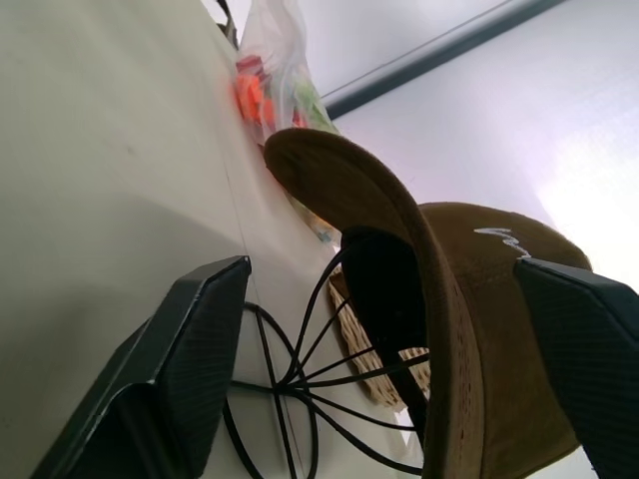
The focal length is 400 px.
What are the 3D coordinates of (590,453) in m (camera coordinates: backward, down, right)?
(-0.072, 0.040, 0.051)

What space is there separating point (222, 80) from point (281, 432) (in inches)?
14.41

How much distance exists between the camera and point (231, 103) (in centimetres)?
42.4

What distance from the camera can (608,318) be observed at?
0.069m

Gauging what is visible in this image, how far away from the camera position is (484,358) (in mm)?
108

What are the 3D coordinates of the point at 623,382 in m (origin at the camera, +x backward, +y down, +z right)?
(-0.065, 0.024, 0.052)

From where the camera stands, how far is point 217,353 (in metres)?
0.078

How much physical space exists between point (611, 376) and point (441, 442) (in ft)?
0.105

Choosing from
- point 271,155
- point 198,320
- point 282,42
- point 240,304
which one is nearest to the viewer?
point 198,320

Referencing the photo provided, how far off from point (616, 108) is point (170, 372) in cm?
99.6

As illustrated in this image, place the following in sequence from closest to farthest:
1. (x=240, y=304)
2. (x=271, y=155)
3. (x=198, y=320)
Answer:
1. (x=198, y=320)
2. (x=240, y=304)
3. (x=271, y=155)

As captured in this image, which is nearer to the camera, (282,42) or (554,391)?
(554,391)

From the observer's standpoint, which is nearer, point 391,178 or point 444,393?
point 444,393

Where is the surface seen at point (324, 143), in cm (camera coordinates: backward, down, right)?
(-12.4, -3.0, 0.3)

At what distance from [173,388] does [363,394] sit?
0.423 metres

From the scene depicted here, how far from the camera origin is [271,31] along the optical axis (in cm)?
40.9

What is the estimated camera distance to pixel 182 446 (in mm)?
63

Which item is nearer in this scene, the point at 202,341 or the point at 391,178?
the point at 202,341

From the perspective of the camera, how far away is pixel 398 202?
103 millimetres

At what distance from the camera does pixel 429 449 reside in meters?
0.076

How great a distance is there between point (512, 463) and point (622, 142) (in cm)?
89.1

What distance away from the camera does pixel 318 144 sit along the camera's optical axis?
0.127 metres
